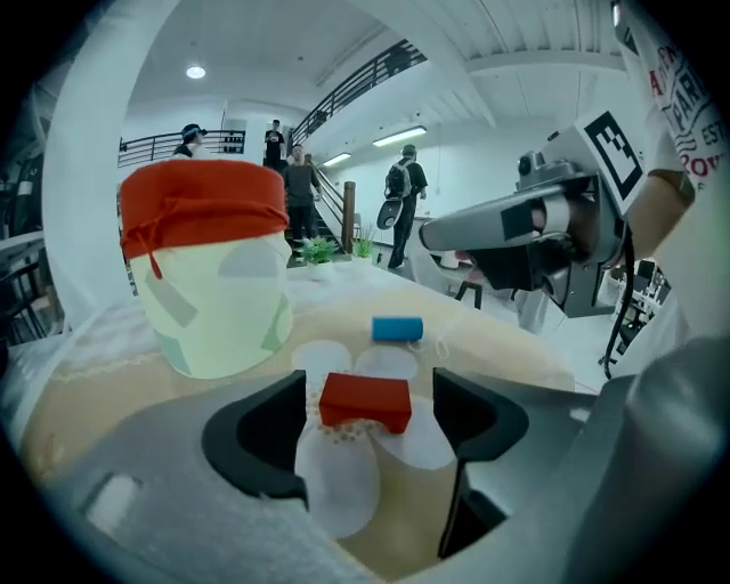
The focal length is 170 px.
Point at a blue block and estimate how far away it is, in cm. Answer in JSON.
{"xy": [397, 331], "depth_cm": 20.1}
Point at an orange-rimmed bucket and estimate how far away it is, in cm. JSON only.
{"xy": [211, 268], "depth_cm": 10.2}
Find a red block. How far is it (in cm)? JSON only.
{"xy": [365, 400], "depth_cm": 10.4}
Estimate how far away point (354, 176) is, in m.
4.091
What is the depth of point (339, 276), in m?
0.429
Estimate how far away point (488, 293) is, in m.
2.344
